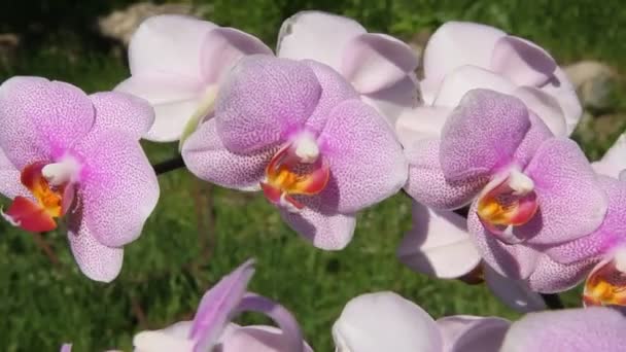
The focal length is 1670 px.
The orchid lip near [296, 173] and the pink speckled petal near [116, 187] sit about 7.3 cm from each other.
The actual distance between the orchid flower near [300, 146] and the orchid petal near [316, 37] is close to 5.9 cm.
From where the picture was taken, the orchid flower near [300, 146] is about 66.9 cm away.
To grasp the orchid flower near [300, 146], the gripper must open about 8.0 cm.
Relative to the camera, the orchid petal near [316, 37] sits at a depth of 70.5 cm.
Looking at the gray rock near [593, 83] and the orchid lip near [296, 173], what sits nearer the lens is the orchid lip.
